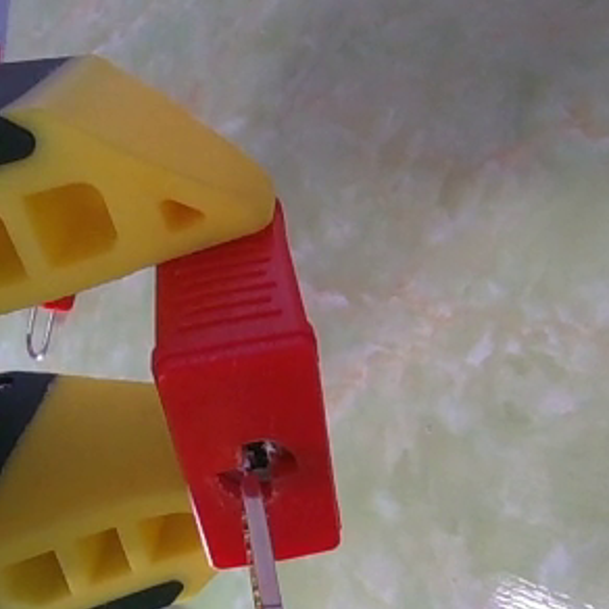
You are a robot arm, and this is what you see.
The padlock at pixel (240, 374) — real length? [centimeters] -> The length of the padlock at pixel (240, 374) is about 4.6 cm.
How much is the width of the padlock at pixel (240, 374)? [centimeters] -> The padlock at pixel (240, 374) has a width of 2.0 cm.
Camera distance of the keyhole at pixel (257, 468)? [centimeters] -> Measured from the camera, the keyhole at pixel (257, 468) is 10.9 cm away.
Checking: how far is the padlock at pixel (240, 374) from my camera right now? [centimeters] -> The padlock at pixel (240, 374) sits 9.9 cm from the camera.
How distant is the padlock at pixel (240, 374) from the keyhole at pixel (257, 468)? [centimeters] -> The keyhole at pixel (257, 468) and the padlock at pixel (240, 374) are 1.5 cm apart.
